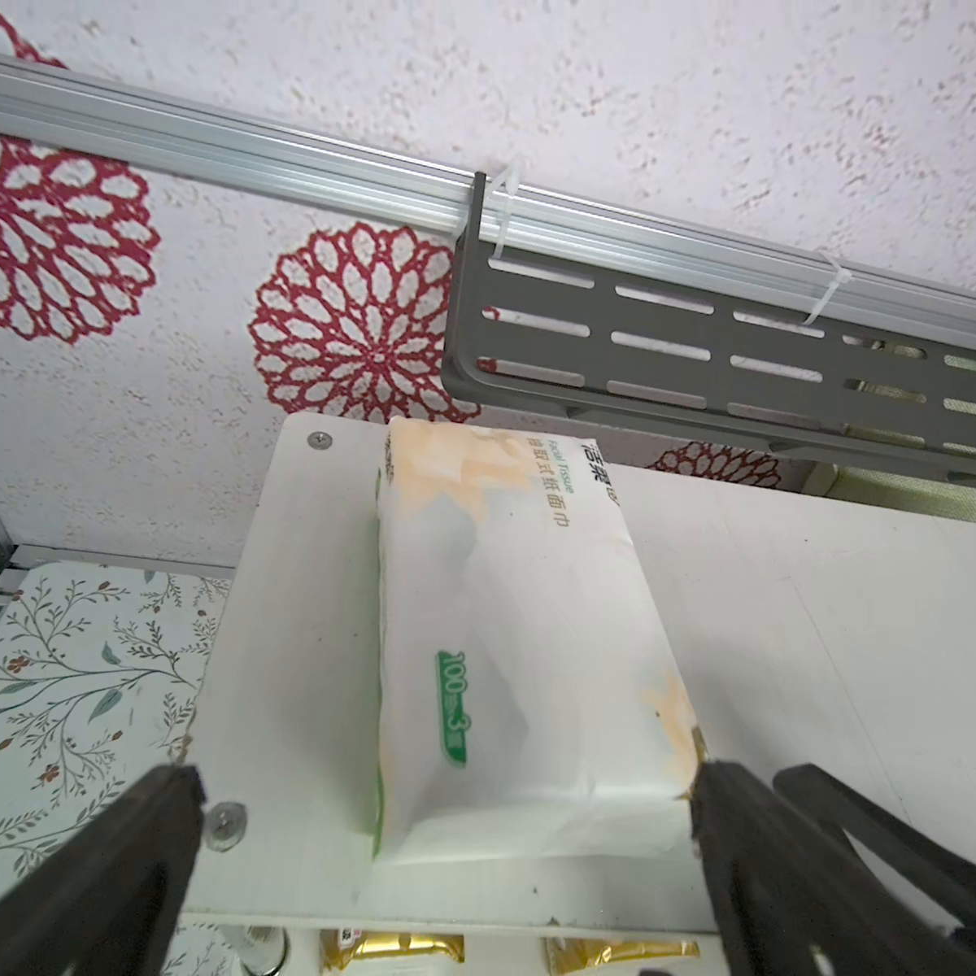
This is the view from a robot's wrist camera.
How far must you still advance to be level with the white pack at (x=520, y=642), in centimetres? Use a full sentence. Counting only the direction the gripper points, the white pack at (x=520, y=642) is ahead of the jaw tips by 5 centimetres.
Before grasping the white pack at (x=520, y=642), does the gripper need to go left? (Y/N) N
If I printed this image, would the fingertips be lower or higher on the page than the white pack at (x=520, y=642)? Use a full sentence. In the image, the fingertips appear lower than the white pack at (x=520, y=642).
